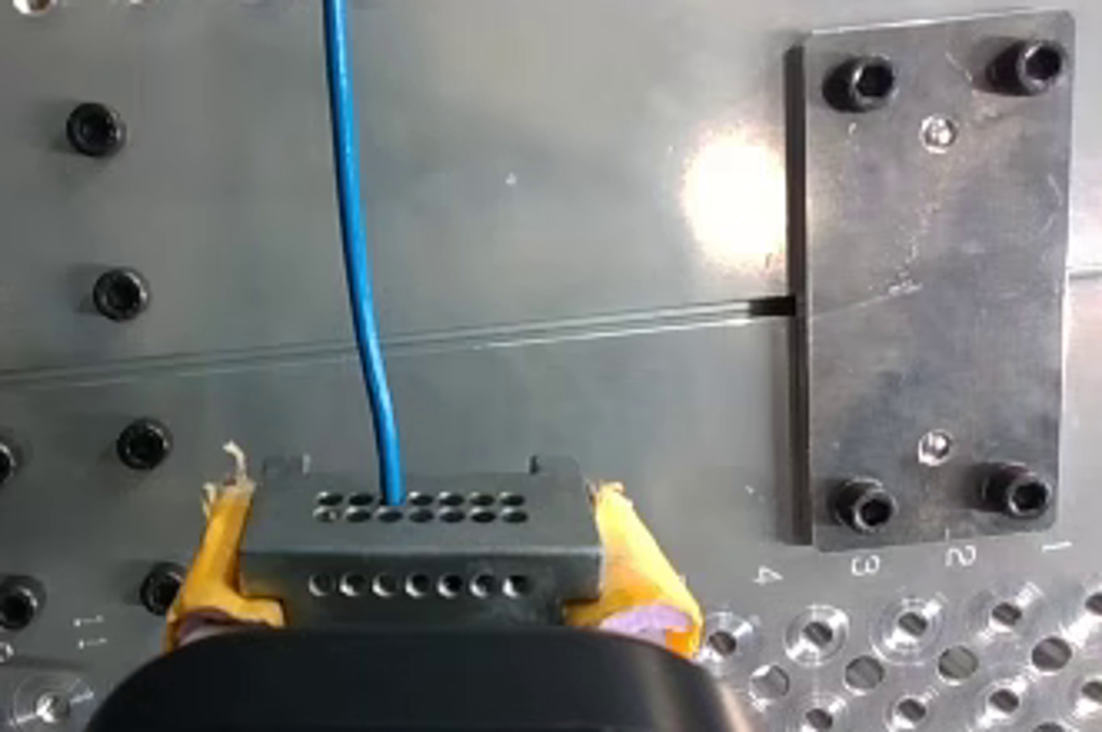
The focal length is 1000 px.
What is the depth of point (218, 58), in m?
0.184
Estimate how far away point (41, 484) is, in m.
0.200
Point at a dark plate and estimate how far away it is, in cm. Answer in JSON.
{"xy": [937, 277], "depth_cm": 19.1}
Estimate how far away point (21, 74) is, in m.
0.184
